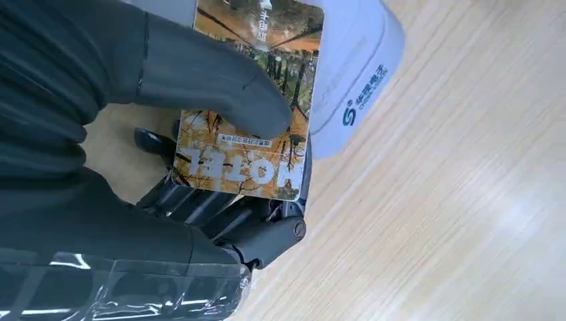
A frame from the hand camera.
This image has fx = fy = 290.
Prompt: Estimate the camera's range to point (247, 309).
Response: About 19.6 cm.

